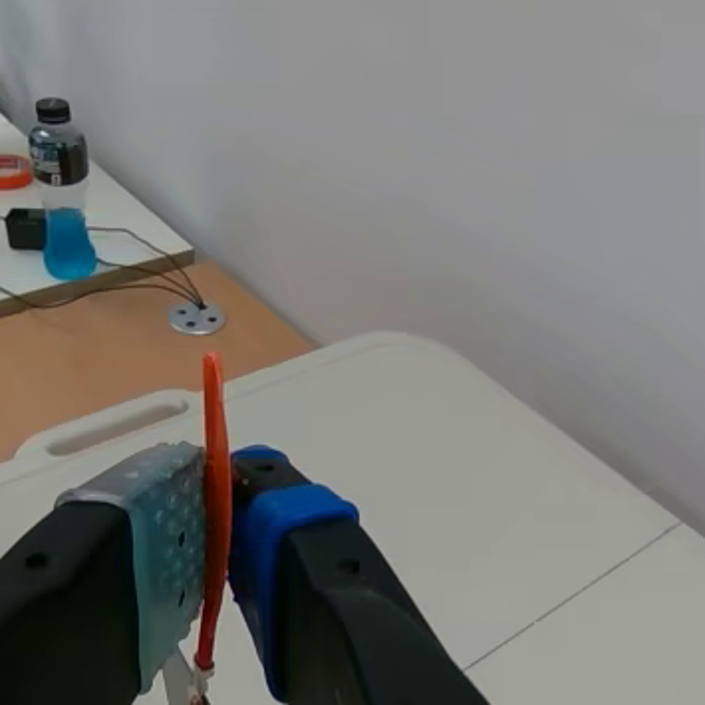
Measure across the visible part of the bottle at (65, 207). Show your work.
Real size ≈ 22.4 cm
Edges: (52, 97), (74, 278)
Size in the image = √((74 − 52)² + (278 − 97)²) = 182 px
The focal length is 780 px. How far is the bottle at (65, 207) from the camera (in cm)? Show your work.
Depth = focal length × real size / size in the image = 780 × 22.4 / 182 = 96.0 cm
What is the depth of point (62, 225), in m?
1.00
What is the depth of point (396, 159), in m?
0.77
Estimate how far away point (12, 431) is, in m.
0.83
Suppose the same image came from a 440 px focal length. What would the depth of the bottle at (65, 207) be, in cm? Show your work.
Depth = focal length × real size / size in the image = 440 × 22.4 / 182 = 54.2 cm
